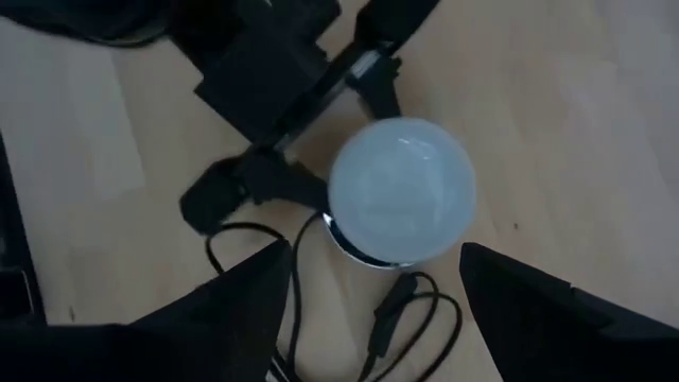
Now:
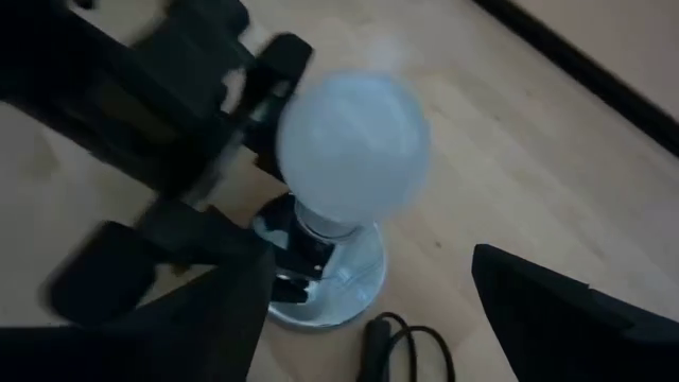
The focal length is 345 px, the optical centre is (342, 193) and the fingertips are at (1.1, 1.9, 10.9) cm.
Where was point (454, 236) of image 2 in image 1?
[536, 222]
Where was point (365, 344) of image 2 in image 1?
[393, 290]
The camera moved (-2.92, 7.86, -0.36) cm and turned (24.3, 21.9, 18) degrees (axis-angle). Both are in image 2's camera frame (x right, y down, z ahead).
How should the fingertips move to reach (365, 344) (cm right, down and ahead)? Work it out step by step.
In image 1: (393, 290)
Lens distortion: small
Without the rotation = (393, 290) rotated by (-24.3, -21.9, -18) degrees = (318, 476)
Parallax in y = 476 − 344 = 132 px
Pixels from centre = 476 − 193 = 283 px
Depth = (focal length × move down − pixels from centre × move ahead) ÷ parallax = (345 × 7.86 − 283 × (-0.36)) ÷ 132 = (2711.7 − (-101.88)) ÷ 132 = 2813.58 ÷ 132 = 21.3 cm
Right of the camera = (x − centre x) × depth ÷ focal length = (365 − 342) × 21.3 ÷ 345 = 1.4 cm
Down from the camera = (y − centre y) × depth ÷ focal length = (344 − 193) × 21.3 ÷ 345 = 9.3 cm
From the fingertips = (right, down, depth) − fingertips = (1.4, 9.3, 21.3) − (1.1, 1.9, 10.9) = (0.3, 7.4, 10.4) cm
Would closing now pinch that exact spot? no
